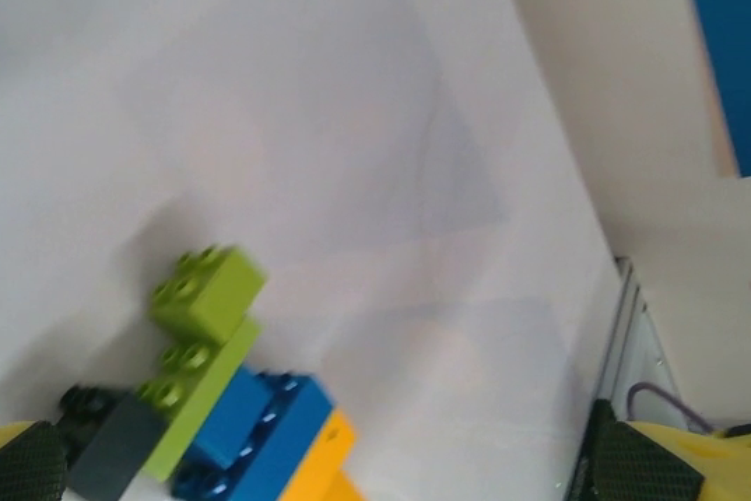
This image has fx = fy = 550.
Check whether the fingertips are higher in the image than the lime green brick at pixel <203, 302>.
No.

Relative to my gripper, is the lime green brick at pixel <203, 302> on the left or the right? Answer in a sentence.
The side of the gripper that the lime green brick at pixel <203, 302> is on is the left.

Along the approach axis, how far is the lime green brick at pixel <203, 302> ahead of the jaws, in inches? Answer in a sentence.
Looking down the gripper's axis, the fingertips are behind the lime green brick at pixel <203, 302> by 3.7 inches.

